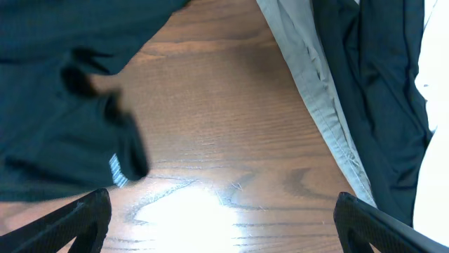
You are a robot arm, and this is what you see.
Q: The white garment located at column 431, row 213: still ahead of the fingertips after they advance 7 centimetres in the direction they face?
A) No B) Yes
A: B
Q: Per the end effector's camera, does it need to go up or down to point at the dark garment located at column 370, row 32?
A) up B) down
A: A
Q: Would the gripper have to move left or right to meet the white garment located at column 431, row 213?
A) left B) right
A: B
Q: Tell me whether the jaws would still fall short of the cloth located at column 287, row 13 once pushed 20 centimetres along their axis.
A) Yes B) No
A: A
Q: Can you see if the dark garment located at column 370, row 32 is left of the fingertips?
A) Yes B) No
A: B
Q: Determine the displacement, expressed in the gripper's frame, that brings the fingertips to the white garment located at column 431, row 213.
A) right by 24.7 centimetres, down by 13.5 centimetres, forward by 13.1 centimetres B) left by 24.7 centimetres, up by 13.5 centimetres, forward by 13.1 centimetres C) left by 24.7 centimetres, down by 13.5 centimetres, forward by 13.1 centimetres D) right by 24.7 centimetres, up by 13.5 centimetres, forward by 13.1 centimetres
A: A
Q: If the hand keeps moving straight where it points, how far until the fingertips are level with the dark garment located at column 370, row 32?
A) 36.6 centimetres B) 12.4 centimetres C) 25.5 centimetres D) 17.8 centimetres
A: C
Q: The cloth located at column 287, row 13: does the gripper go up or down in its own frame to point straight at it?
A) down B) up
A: B
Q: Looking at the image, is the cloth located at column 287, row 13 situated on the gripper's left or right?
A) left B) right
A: B
